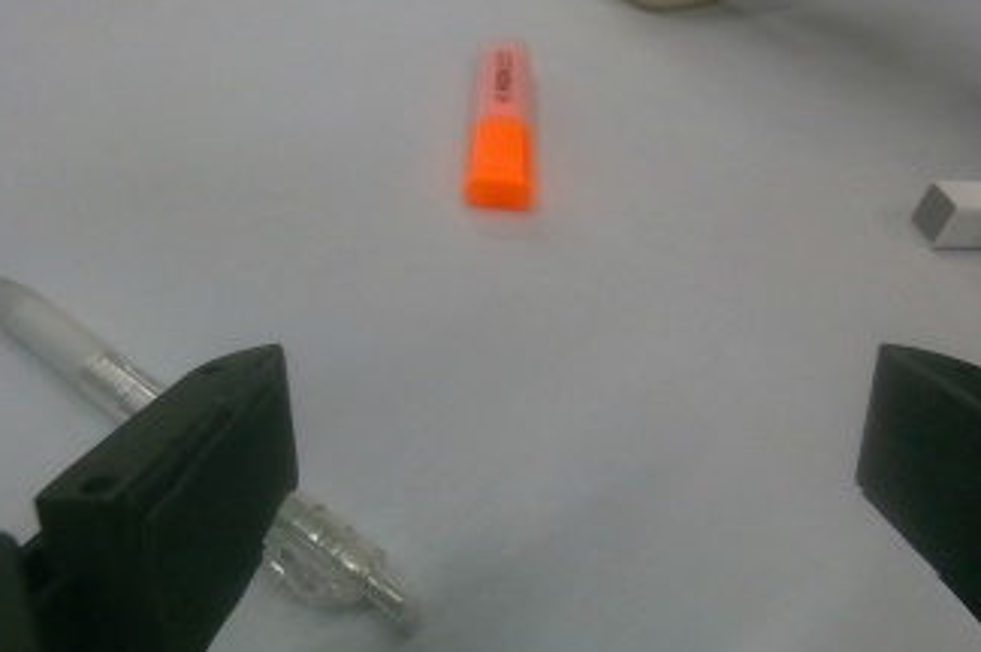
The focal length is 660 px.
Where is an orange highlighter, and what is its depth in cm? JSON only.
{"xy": [496, 176], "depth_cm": 22.6}
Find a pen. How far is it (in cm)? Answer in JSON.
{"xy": [327, 565], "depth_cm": 13.6}
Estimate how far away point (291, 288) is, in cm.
19.4
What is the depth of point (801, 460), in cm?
17.2
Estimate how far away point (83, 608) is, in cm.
5.8
